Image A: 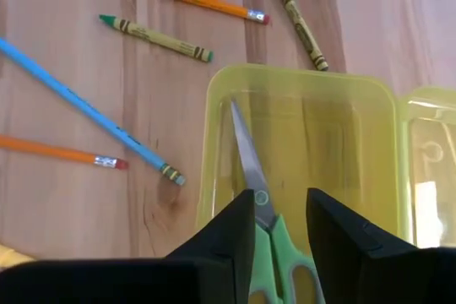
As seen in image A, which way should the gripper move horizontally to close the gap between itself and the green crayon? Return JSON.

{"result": "left"}

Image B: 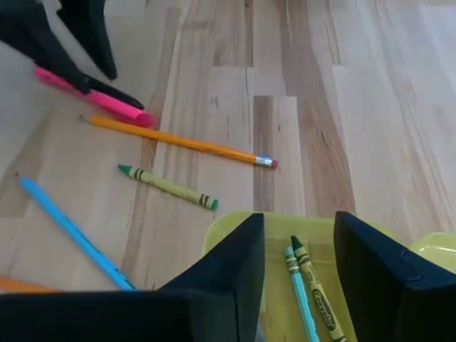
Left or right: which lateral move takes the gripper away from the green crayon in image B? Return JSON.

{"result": "right"}

